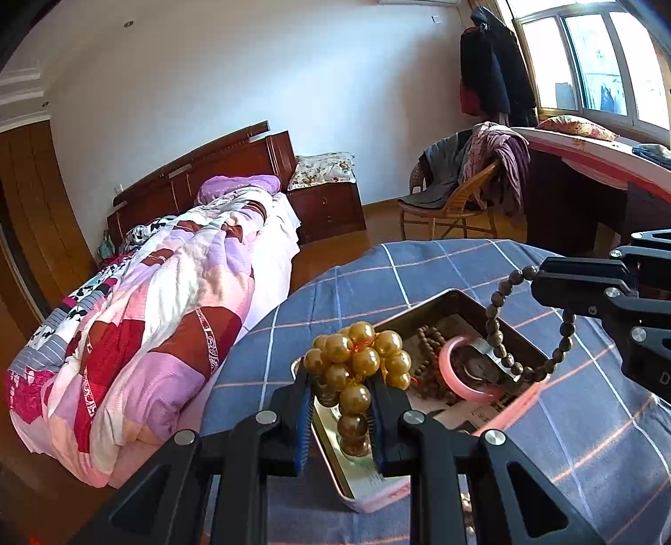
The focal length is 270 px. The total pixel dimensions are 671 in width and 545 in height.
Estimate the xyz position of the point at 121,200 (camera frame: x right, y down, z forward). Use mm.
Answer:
(-2120, -777, 2022)

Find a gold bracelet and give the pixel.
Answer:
[356, 358]

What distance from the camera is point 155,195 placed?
201.3cm

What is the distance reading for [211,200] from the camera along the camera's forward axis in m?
1.77

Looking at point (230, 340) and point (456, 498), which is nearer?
point (456, 498)

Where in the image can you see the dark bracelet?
(511, 331)

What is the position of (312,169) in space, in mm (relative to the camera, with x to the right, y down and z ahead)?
(-176, -783, 1950)

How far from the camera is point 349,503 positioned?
0.408ft

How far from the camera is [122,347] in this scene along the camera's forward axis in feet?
1.78

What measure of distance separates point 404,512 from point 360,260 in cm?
36.4

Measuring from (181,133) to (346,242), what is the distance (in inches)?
71.42

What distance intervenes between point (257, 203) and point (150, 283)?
0.88m

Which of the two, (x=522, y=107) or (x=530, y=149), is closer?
(x=530, y=149)

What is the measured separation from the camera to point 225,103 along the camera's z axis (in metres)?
1.87

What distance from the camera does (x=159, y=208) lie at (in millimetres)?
2038

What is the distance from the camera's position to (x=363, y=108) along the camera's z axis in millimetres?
1998

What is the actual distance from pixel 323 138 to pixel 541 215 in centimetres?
175.0

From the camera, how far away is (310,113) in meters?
2.00

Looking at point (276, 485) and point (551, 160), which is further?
point (551, 160)
